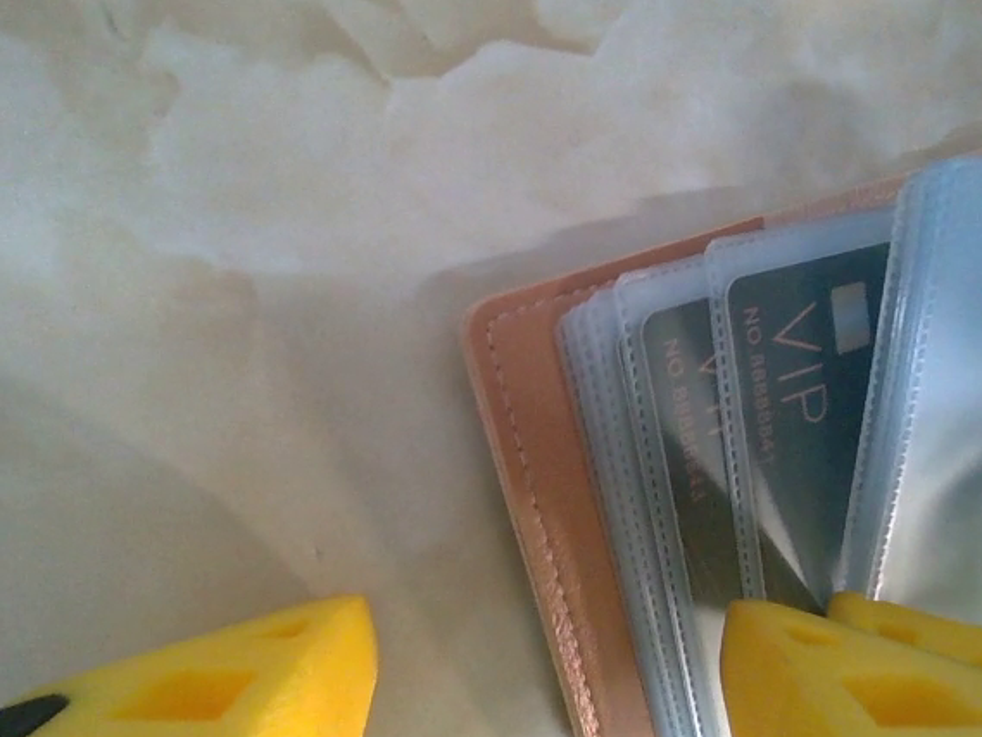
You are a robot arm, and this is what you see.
Q1. lateral delta fingertips to the dark card near x=803, y=318
In centimeters, please. Roughly is fine. Count right as positive.
A1. 4

Q2. What is the full left/right, up/down, forward/back move of the jaws toward the card holder near x=950, y=466? In centimeters, please. Roughly is fine. Positive means right and up and forward.
A2. [7, 1, 2]

Q3. Per the end effector's camera, does it need to go up or down to point at the dark card near x=803, y=318?
A3. up

Q4. Estimate how much forward motion is left before the fingertips draw even with the dark card near x=803, y=318. In centimeters, please. Roughly is fine.
A4. 4

